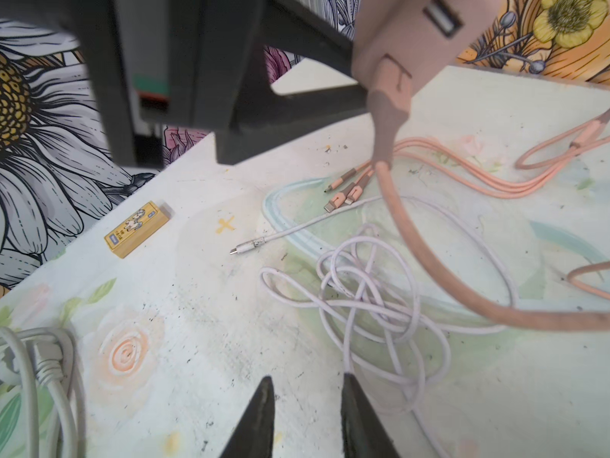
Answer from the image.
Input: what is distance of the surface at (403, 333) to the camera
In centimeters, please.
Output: 17.0 cm
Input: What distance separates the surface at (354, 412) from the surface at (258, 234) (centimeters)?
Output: 19.5 cm
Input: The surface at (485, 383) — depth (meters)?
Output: 0.149 m
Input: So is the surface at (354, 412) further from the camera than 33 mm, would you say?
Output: yes
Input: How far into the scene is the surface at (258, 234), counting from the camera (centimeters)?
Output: 25.2 cm
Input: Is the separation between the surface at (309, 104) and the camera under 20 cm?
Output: yes
